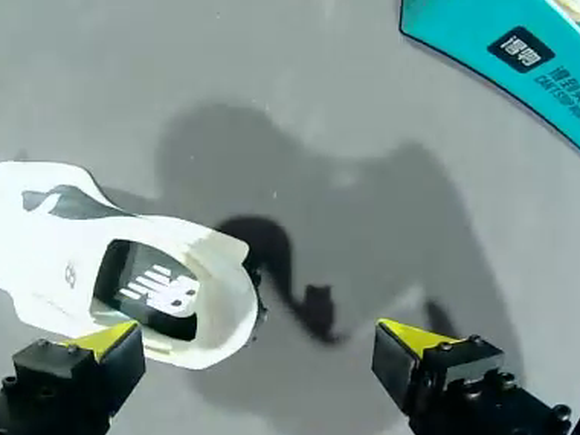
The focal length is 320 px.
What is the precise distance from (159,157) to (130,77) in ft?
0.271

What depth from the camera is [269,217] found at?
0.852 feet

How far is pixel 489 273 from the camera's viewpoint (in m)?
0.291

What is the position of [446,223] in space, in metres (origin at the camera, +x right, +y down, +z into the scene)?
(0.149, 0.006, 0.282)

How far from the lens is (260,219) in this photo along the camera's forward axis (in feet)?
0.849

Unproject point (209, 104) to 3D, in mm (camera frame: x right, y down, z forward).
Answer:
(-66, -94, 252)

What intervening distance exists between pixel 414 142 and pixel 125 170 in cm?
25.5

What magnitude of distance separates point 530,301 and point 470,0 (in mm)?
327

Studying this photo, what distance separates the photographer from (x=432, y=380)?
2.93 inches

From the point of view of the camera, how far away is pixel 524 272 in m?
0.299

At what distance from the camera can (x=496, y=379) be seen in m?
0.066

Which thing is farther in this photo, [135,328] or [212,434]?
[212,434]

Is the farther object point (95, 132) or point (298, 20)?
point (298, 20)

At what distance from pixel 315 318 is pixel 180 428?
169 millimetres

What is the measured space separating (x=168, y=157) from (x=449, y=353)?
0.239m

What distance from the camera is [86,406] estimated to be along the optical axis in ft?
0.206

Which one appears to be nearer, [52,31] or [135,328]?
[135,328]

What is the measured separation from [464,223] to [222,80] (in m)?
0.261

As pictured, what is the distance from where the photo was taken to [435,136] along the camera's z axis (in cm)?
28.1

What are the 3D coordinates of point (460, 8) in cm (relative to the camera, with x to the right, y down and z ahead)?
(15.2, -17.6, 20.7)

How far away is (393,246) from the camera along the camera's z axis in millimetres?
275
